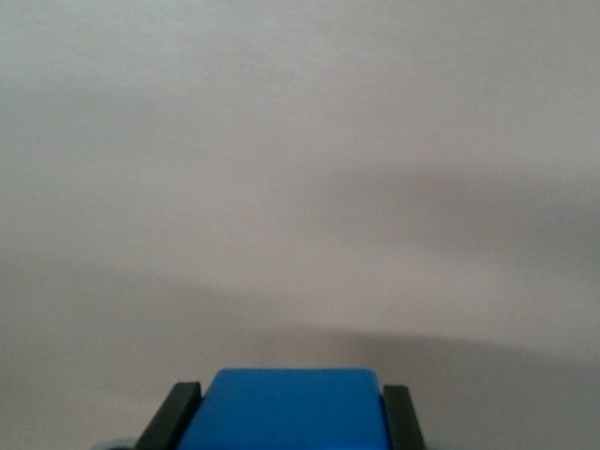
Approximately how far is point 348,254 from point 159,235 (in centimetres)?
8.0

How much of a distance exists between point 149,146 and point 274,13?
7.4cm

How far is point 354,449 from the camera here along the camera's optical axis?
0.406 feet

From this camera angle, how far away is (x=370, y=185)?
0.218 m

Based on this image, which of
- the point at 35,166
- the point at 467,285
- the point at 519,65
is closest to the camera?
the point at 519,65

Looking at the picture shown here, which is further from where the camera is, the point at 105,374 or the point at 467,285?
the point at 105,374

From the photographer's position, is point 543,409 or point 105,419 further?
point 105,419

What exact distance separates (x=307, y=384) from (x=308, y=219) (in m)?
0.083

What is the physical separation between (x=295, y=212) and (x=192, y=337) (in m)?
0.073

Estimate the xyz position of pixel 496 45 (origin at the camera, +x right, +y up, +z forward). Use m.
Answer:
(0.072, 0.066, 0.198)

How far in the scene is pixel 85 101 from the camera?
0.756ft

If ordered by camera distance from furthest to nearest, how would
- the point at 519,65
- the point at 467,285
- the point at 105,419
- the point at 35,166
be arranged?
the point at 105,419 > the point at 35,166 > the point at 467,285 > the point at 519,65

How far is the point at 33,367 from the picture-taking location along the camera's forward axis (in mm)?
263

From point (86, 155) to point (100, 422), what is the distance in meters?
0.124

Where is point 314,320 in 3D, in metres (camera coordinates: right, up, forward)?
(0.006, -0.040, 0.234)

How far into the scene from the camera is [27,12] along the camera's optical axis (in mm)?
227

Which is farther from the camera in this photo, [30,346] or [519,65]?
[30,346]

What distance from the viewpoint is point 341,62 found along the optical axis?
20.9 centimetres

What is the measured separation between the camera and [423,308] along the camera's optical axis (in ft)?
0.736

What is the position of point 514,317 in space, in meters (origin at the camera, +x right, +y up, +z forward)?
(0.086, -0.037, 0.219)

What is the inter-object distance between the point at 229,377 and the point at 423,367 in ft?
0.332

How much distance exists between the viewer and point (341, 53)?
209 mm

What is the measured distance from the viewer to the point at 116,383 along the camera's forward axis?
257 mm
